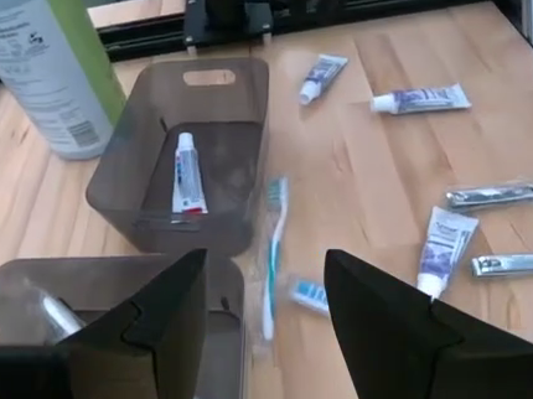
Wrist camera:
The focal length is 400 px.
Prompt: In the direction the fingers point, how far is the toothbrush at (277, 188) ahead of the jaws?
[1] 277 mm
[2] 175 mm
Response: 1

Prompt: How much lateral travel brings the tool tip in line with the toothbrush at (277, 188)?
[1] 32 mm right
[2] 32 mm left
Response: 1

